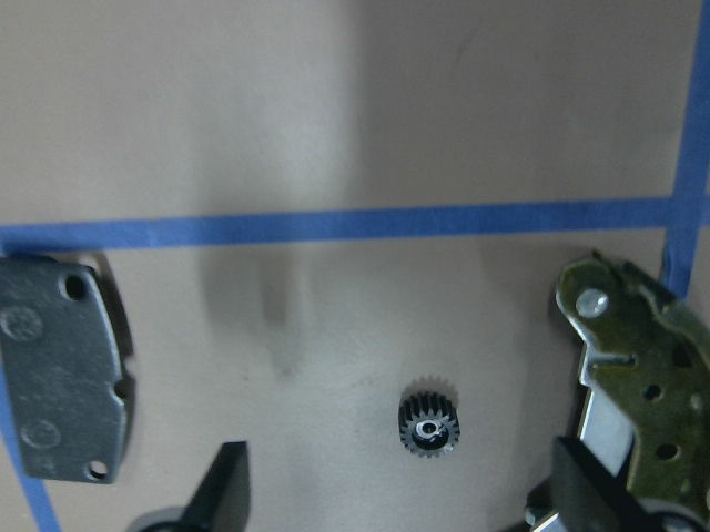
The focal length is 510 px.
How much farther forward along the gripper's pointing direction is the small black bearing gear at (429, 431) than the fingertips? 2.4 cm
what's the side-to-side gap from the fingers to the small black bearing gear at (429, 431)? right 1.3 cm
